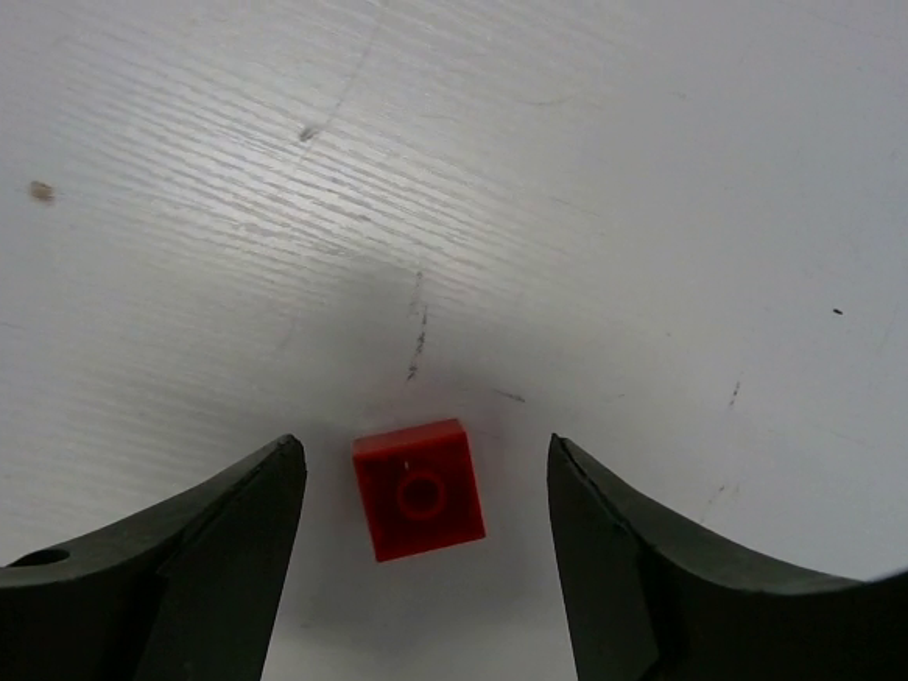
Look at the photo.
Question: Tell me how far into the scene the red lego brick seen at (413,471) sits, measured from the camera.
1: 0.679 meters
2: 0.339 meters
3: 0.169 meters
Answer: 3

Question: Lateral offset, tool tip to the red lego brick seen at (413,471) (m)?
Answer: Left 0.004 meters

